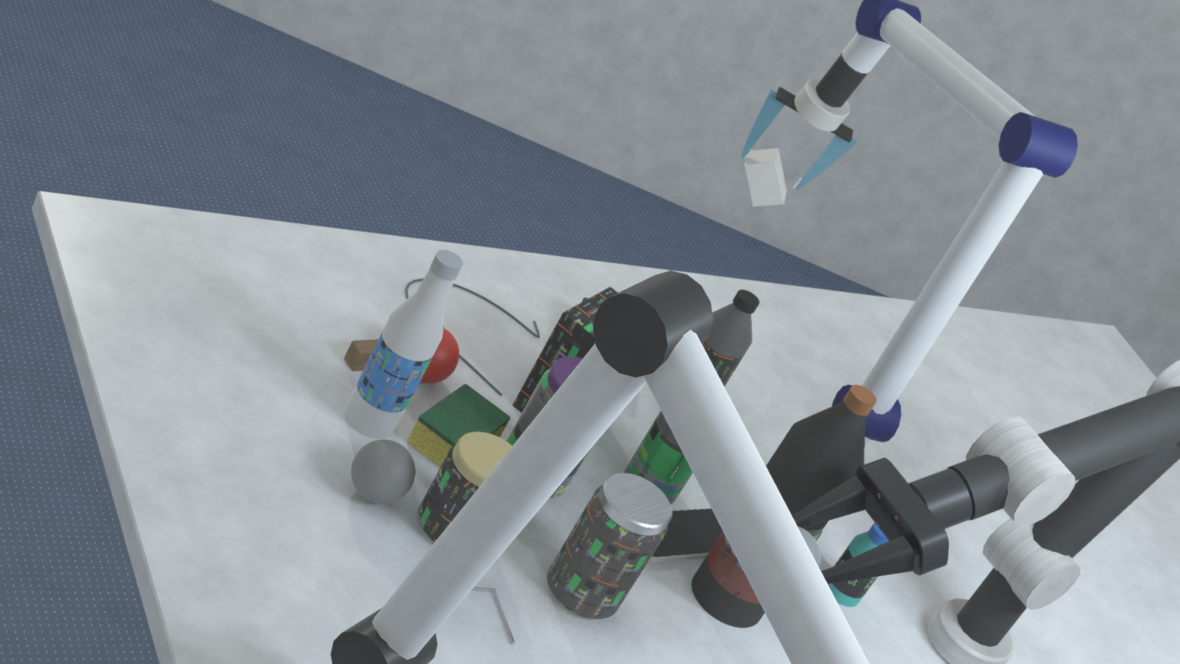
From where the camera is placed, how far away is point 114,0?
4.421m

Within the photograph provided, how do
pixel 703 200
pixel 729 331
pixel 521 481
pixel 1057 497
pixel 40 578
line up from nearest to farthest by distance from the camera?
pixel 521 481
pixel 1057 497
pixel 729 331
pixel 40 578
pixel 703 200

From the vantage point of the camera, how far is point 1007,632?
7.492ft

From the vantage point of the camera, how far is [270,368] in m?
2.126

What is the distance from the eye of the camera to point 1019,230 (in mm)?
4817

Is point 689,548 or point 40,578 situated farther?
point 40,578

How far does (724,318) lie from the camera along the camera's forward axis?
234.8cm

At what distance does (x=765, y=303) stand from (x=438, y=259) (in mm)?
821

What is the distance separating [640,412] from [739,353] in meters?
0.140

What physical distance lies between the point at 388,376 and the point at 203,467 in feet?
0.733

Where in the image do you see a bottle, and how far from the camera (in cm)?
(403, 353), 204.4 cm

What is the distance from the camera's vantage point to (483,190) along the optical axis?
4.477 metres

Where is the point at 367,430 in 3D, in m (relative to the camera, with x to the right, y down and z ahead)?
(-0.240, 0.106, 2.102)

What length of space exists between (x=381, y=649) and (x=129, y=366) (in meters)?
0.525

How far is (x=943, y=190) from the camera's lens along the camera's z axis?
4.770 meters

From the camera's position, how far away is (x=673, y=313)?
1.435m

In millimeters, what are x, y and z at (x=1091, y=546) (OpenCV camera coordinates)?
(668, 286, 2589)

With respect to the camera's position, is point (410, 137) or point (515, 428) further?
point (410, 137)
